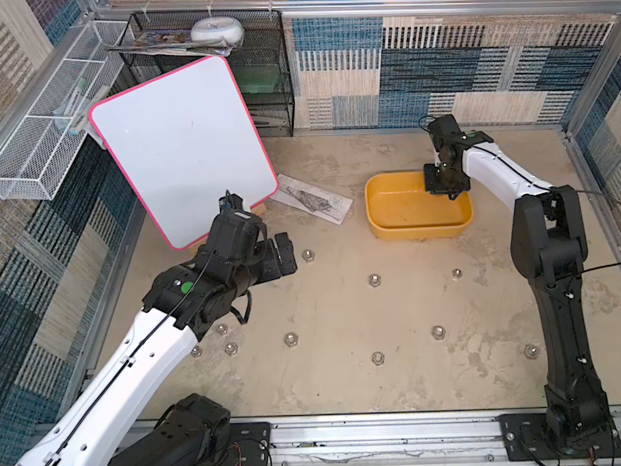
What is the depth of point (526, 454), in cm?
73.0
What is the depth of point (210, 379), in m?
0.823
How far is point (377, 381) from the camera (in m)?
0.821
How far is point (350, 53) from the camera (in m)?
1.081
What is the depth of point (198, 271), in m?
0.564
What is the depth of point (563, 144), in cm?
121.7
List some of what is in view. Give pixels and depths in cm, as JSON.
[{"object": "white wire basket", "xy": [35, 160], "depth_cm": 71.6}, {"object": "black mesh shelf rack", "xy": [252, 43], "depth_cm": 104.4}, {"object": "white round device", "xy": [222, 30], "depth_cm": 90.4}]
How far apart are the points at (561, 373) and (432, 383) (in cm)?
25.0
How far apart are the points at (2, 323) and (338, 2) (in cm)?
87.1
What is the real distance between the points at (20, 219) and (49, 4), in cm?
41.4
